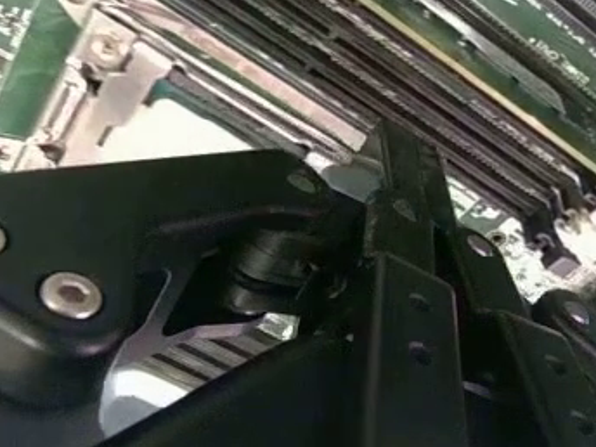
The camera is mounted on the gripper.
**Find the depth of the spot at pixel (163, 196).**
About 9.4 cm.

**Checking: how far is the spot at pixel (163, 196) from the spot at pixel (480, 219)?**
About 11.7 cm.

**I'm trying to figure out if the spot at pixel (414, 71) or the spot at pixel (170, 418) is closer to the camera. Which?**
The spot at pixel (170, 418).

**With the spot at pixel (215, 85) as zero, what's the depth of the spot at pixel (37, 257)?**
About -9.3 cm.

